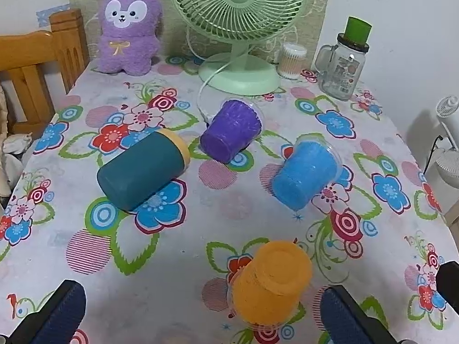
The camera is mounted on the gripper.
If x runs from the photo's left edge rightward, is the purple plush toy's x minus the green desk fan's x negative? yes
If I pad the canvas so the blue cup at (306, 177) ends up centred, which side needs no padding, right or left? left
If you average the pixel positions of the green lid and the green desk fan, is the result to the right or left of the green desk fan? right
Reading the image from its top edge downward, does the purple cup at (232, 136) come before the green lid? no
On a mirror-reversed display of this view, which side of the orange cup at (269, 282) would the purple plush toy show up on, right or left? right
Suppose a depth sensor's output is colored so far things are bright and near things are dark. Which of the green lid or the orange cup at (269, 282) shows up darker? the orange cup
